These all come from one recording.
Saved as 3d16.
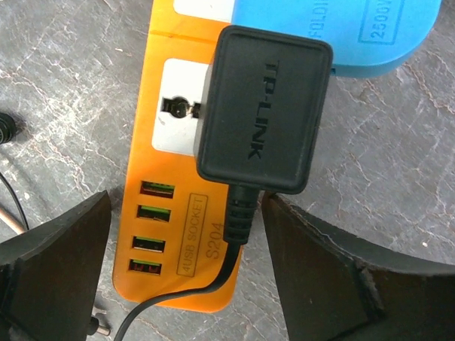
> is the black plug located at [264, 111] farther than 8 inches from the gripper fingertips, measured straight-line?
no
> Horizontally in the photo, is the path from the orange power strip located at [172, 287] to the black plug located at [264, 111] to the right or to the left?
right
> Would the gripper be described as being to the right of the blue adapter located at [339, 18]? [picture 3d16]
no
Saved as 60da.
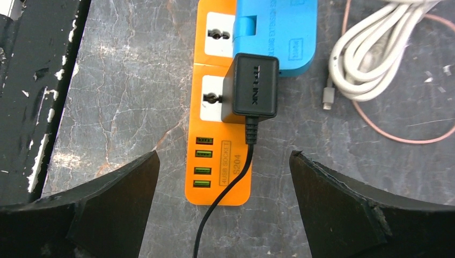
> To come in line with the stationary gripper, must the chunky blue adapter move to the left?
yes
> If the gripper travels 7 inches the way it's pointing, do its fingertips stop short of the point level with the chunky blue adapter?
no
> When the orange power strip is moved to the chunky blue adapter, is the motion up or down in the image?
up
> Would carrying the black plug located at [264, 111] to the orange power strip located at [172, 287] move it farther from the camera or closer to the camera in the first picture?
farther
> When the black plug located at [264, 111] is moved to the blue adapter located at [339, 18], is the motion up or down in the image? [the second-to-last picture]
up
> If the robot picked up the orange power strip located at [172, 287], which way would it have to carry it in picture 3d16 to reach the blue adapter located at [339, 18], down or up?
up
